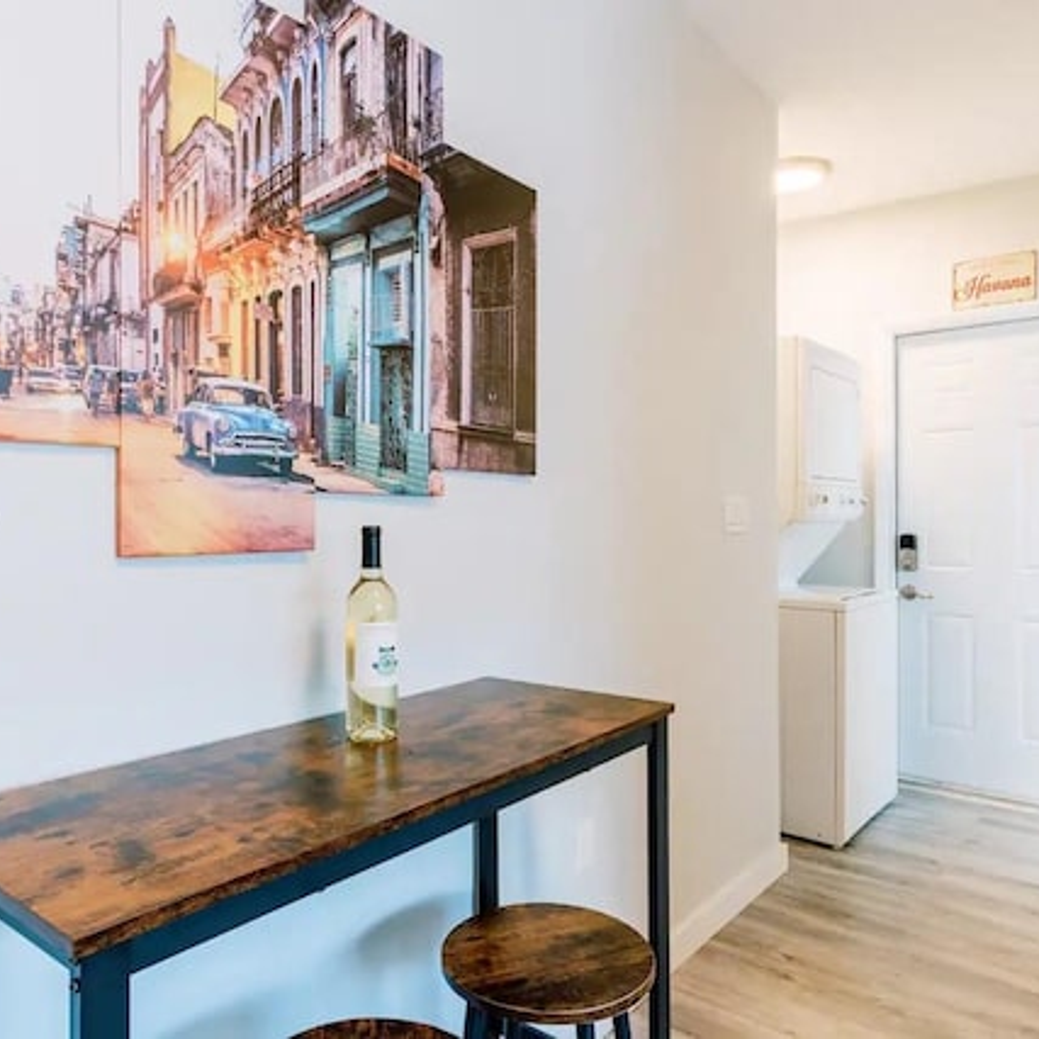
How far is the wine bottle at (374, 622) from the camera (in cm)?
130.2
